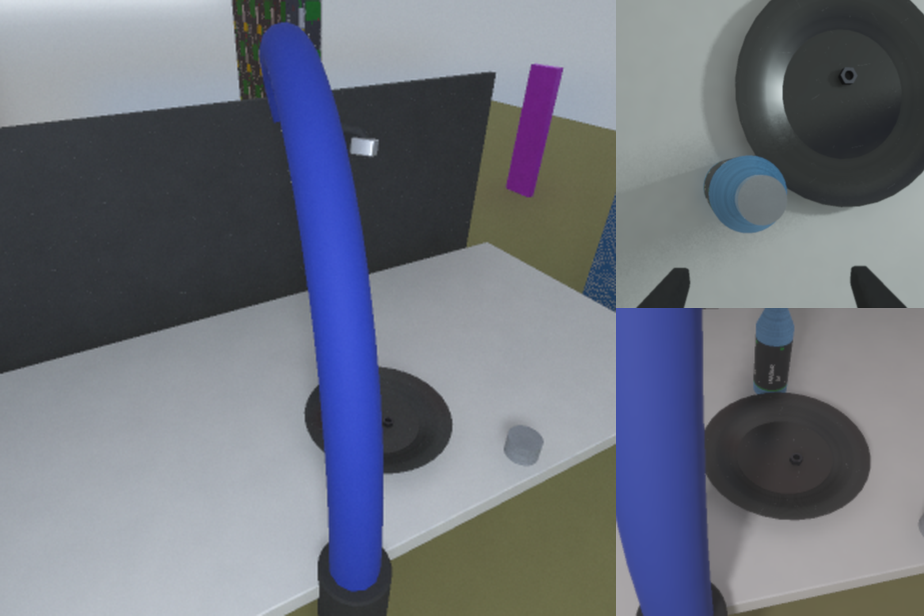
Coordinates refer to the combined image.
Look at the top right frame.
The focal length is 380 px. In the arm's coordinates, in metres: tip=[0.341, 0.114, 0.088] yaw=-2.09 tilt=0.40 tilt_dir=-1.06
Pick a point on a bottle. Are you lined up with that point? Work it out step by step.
Bottle: at (750, 195)
Where the gripper would land: (734, 229)
Error right in the picture ≈ 0.004 m
Error up in the picture ≈ 0.028 m
Picture right, in the arm's axes = (cos(yaw), sin(yaw)) = (cos(-2.09), sin(-2.09)) = (-0.496, -0.868)
Picture up, in the arm's axes = (-sin(yaw), cos(yaw)) = (0.868, -0.496)
Move = error right × picture right + error up × picture up = 0.004 × (-0.496, -0.868) + 0.028 × (0.868, -0.496) = (0.022, -0.017) m
Target = tip + move = (0.341, 0.114) + (0.022, -0.017) = (0.363, 0.097) m
Length of the move = √(0.022² + (-0.017)²) = 0.028 m
Lined up (within 0.02 m)? 0.028 ≥ 0.02, so no
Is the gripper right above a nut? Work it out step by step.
Nut: at (850, 72)
Where the gripper would land: (734, 229)
Error right in the picture ≈ 0.137 m
Error up in the picture ≈ 0.143 m
Picture right, in the arm's axes = (cos(yaw), sin(yaw)) = (cos(-2.09), sin(-2.09)) = (-0.496, -0.868)
Picture up, in the arm's axes = (-sin(yaw), cos(yaw)) = (0.868, -0.496)
Move = error right × picture right + error up × picture up = 0.137 × (-0.496, -0.868) + 0.143 × (0.868, -0.496) = (0.056, -0.190) m
Target = tip + move = (0.341, 0.114) + (0.056, -0.190) = (0.397, -0.076) m
Length of the move = √(0.056² + (-0.190)²) = 0.198 m
Lined up (within 0.02 m)? 0.198 ≥ 0.02, so no
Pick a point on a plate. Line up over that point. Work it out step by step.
Plate: at (833, 118)
Where the gripper would land: (734, 229)
Error right in the picture ≈ 0.120 m
Error up in the picture ≈ 0.095 m
Picture right, in the arm's axes = (cos(yaw), sin(yaw)) = (cos(-2.09), sin(-2.09)) = (-0.496, -0.868)
Picture up, in the arm's axes = (-sin(yaw), cos(yaw)) = (0.868, -0.496)
Move = error right × picture right + error up × picture up = 0.120 × (-0.496, -0.868) + 0.095 × (0.868, -0.496) = (0.023, -0.151) m
Target = tip + move = (0.341, 0.114) + (0.023, -0.151) = (0.364, -0.037) m
Length of the move = √(0.023² + (-0.151)²) = 0.153 m
Lined up before moving (within 0.02 m)? 0.153 ≥ 0.02, so no
